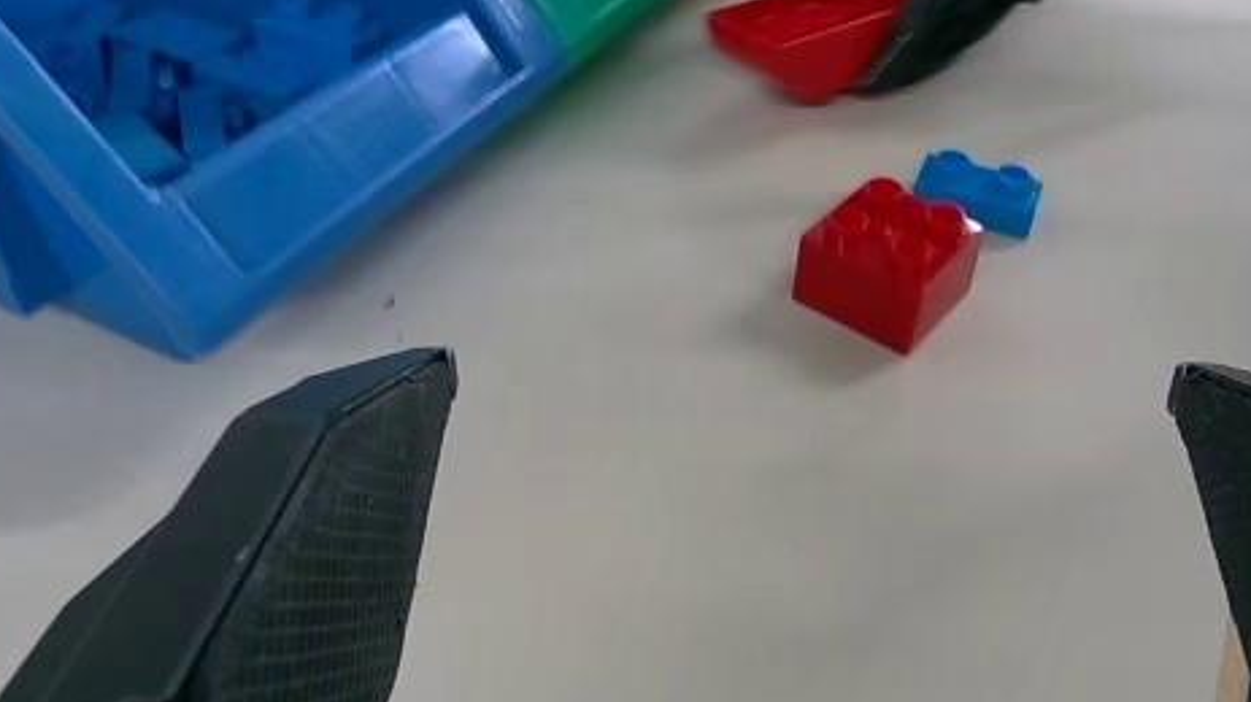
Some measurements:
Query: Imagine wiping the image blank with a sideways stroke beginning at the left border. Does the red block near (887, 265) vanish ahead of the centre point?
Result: no
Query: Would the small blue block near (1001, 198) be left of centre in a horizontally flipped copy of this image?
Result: yes
